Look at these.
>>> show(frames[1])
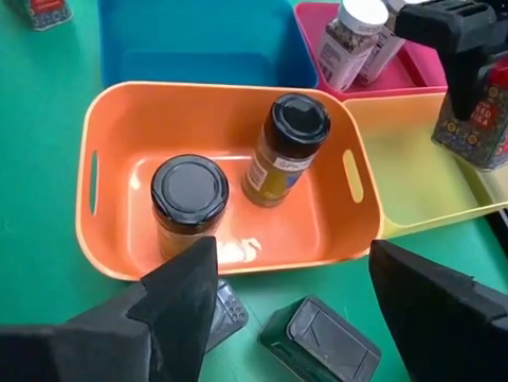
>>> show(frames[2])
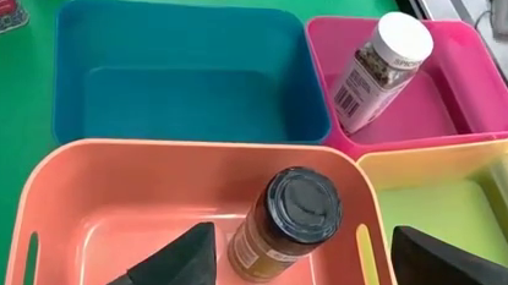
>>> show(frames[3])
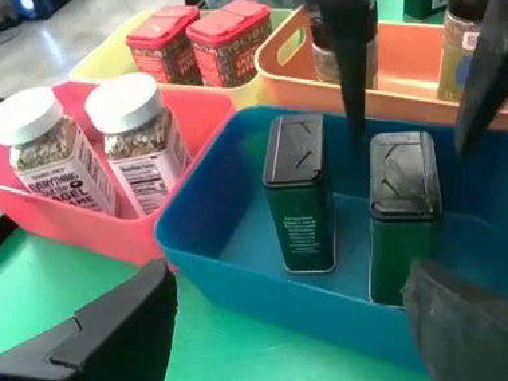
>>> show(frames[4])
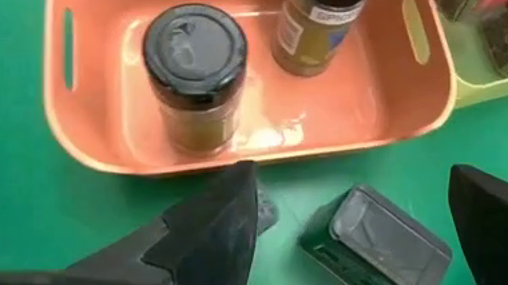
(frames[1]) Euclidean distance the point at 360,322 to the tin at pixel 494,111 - 8 in.
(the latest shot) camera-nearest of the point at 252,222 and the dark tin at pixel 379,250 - The point at 252,222.
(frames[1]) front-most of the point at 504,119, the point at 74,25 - The point at 504,119.
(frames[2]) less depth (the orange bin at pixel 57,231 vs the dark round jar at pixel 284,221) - The dark round jar.
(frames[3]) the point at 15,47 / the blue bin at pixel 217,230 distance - 132 in.
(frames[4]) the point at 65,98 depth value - 9 in.
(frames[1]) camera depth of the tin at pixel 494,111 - 11 in.
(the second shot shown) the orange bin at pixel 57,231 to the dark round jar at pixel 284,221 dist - 6 in.
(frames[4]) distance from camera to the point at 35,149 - 11 in.
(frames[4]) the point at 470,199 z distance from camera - 3 in.
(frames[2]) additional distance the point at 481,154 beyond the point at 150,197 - 2 in.
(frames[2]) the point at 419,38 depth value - 12 in.
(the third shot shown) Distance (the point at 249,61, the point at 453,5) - 6 in.
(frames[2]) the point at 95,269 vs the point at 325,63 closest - The point at 95,269.
